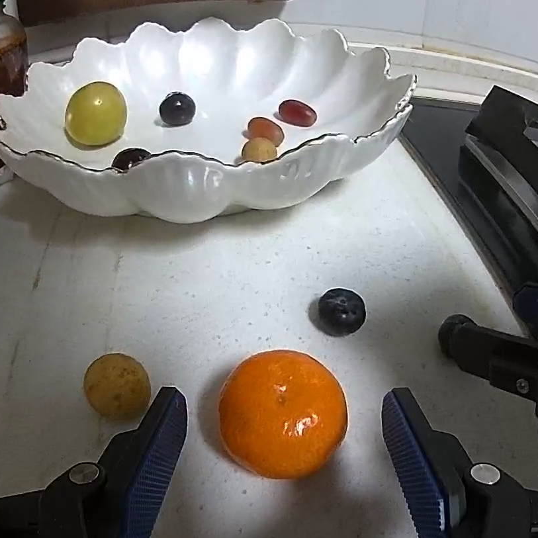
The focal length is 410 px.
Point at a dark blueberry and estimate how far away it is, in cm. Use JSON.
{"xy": [340, 312], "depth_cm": 17.8}
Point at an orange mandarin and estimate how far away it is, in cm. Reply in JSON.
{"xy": [282, 412], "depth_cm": 12.3}
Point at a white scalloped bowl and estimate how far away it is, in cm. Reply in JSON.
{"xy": [183, 192], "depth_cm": 16.6}
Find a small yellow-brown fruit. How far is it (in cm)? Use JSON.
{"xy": [117, 386], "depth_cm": 13.8}
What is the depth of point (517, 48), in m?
0.390
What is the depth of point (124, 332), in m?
0.179
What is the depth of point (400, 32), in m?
0.374
